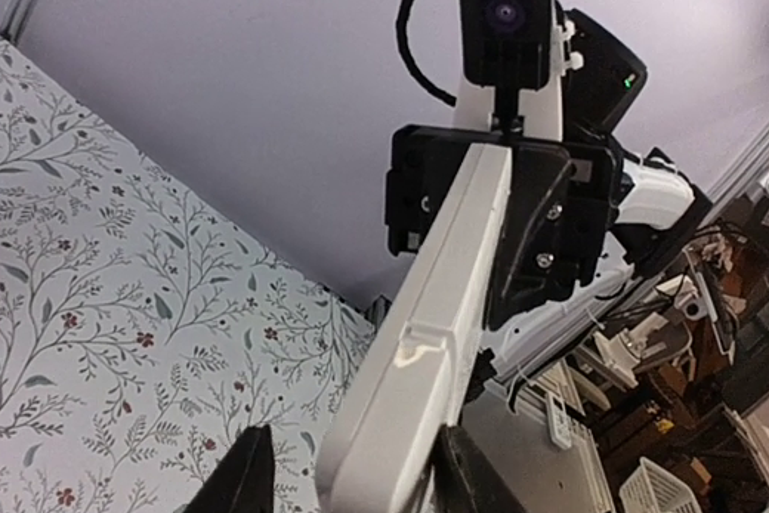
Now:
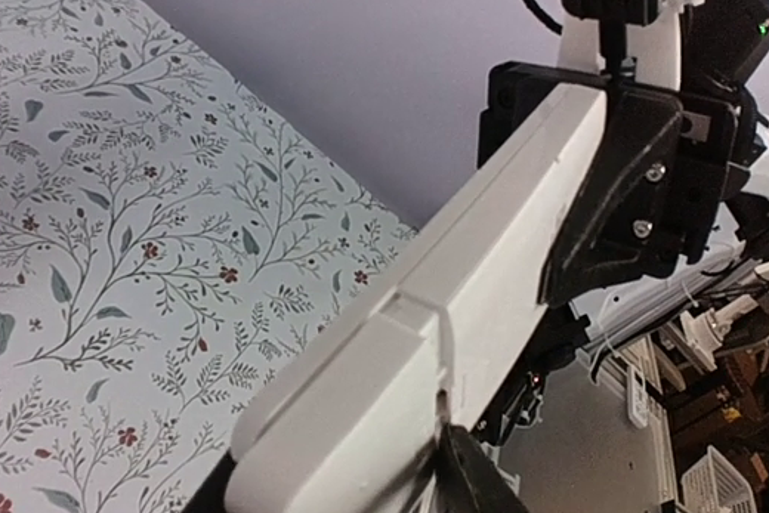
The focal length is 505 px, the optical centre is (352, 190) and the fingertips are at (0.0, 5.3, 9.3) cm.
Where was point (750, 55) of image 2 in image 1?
[616, 106]
